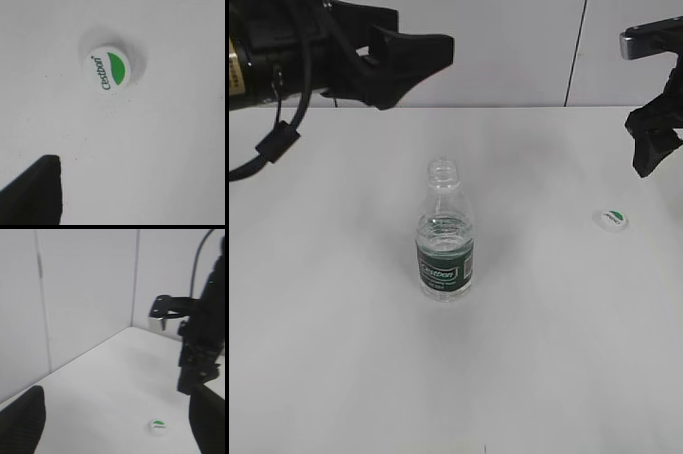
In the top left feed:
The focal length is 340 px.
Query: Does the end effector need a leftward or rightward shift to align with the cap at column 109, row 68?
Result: Left
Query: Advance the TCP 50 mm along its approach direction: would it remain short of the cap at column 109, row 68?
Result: Yes
